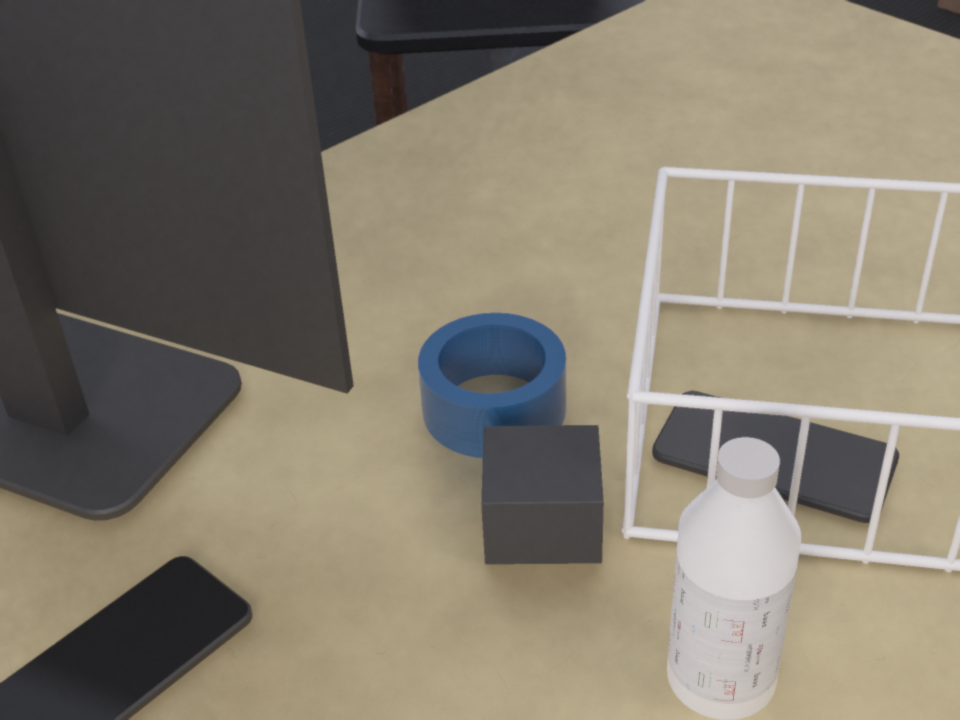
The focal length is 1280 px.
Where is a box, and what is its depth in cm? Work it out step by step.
Location: (542, 495)
Endpoints: (541, 426), (543, 563)
Size in the image = √((543 − 541)² + (563 − 426)²) = 137 px
Real size ≈ 8.7 cm
Depth = focal length × real size / size in the image = 1280 × 8.7 / 137 = 81.3 cm
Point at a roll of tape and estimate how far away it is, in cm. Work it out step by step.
Location: (486, 356)
Endpoints: (420, 391), (565, 377)
Size in the image = √((565 − 420)² + (391 − 377)²) = 146 px
Real size ≈ 10.1 cm
Depth = focal length × real size / size in the image = 1280 × 10.1 / 146 = 88.5 cm
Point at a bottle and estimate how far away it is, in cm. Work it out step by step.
Location: (733, 586)
Endpoints: (675, 573), (793, 584)
Size in the image = √((793 − 675)² + (584 − 573)²) = 119 px
Real size ≈ 6.1 cm
Depth = focal length × real size / size in the image = 1280 × 6.1 / 119 = 65.6 cm
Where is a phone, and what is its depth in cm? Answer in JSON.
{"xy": [827, 461], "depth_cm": 86.4}
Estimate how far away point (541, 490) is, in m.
0.787
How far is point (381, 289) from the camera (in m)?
1.050
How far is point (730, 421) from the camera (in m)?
0.898
